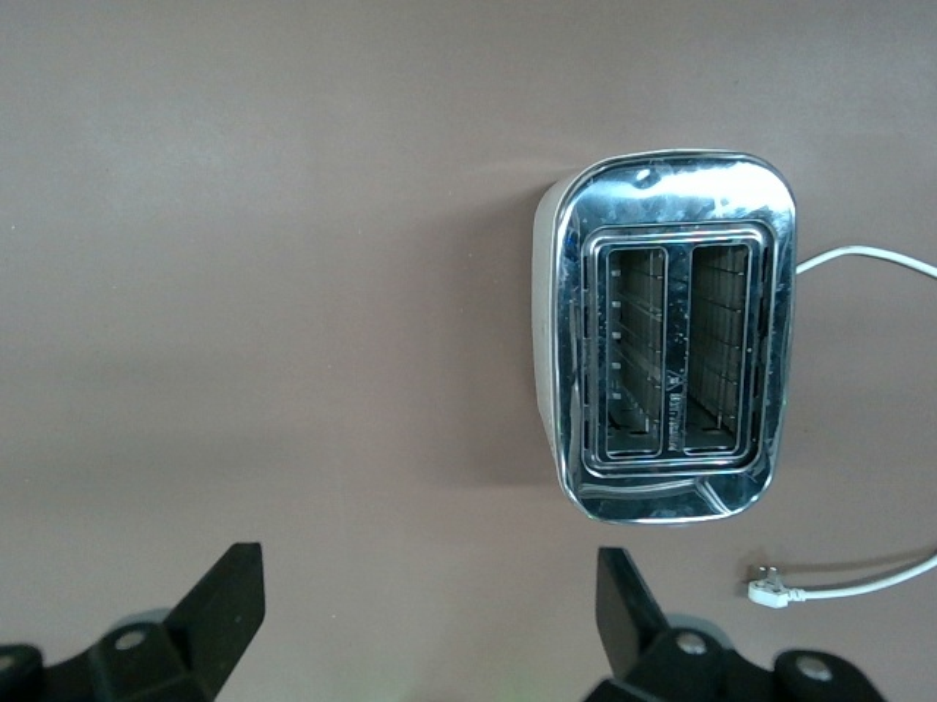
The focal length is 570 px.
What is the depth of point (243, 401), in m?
0.568
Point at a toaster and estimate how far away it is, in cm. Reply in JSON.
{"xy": [674, 337], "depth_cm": 36.1}
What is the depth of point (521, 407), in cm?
56.3
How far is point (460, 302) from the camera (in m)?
0.539
